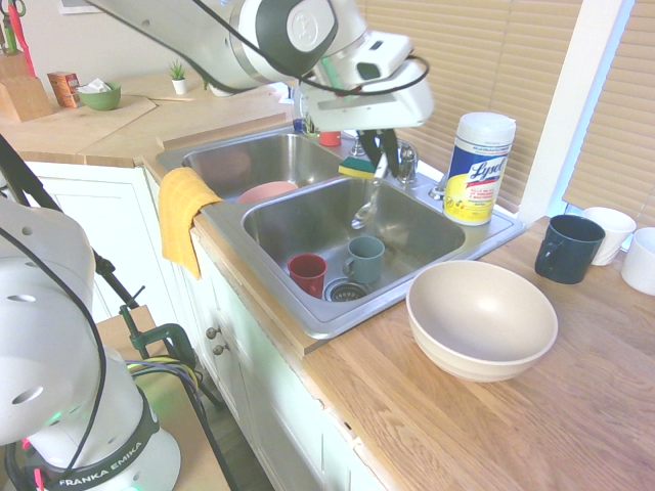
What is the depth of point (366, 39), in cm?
48.8
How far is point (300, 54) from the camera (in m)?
0.412
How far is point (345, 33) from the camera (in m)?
0.472
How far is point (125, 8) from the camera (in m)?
0.389
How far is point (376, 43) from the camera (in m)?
0.486
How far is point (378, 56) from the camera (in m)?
0.469
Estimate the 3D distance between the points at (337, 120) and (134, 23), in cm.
29.0
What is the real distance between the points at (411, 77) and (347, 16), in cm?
10.1
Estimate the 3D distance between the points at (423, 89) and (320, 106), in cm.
16.9
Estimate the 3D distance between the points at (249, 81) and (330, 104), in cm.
15.7
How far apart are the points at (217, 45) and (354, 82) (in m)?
0.166
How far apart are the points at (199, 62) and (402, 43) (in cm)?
23.9
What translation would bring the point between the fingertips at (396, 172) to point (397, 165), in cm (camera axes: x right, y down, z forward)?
-0.2, -0.7, -2.0
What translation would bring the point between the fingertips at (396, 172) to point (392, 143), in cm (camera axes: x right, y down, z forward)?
-1.4, -3.3, -4.9
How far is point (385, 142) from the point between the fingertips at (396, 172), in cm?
6.8
